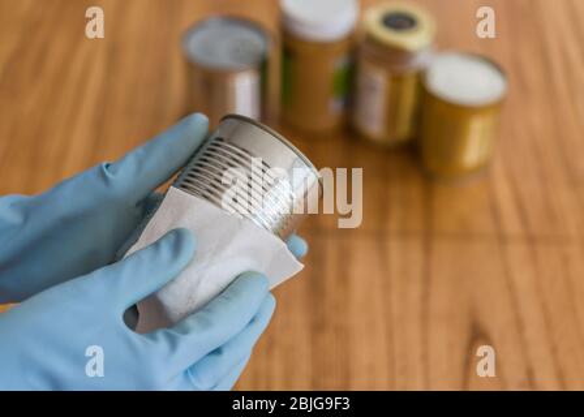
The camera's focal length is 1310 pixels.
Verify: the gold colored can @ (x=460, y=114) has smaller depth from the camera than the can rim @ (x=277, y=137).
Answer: no
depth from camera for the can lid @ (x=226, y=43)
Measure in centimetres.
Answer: 114 cm
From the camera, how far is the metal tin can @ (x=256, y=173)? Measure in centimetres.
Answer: 83 cm
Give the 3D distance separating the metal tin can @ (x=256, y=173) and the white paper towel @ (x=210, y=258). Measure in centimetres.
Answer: 6 cm
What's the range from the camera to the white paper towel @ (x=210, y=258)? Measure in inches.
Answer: 33 in
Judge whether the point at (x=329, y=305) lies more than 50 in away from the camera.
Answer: no
